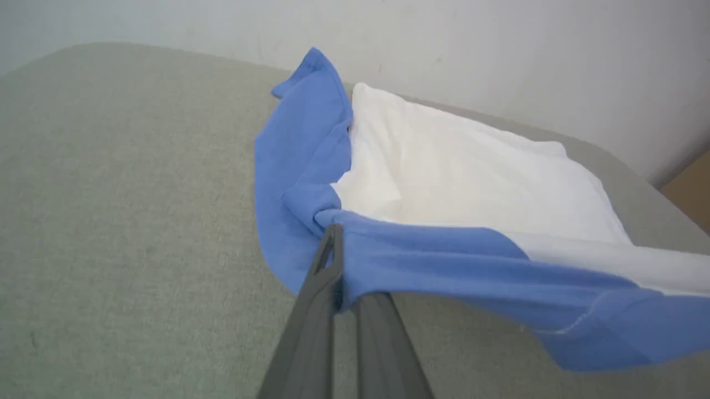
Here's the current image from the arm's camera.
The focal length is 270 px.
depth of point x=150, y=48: 16.5 inches
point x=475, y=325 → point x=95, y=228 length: 11.2 inches
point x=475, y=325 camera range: 8.3 inches
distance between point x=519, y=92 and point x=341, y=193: 25.4 inches
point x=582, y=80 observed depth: 25.1 inches
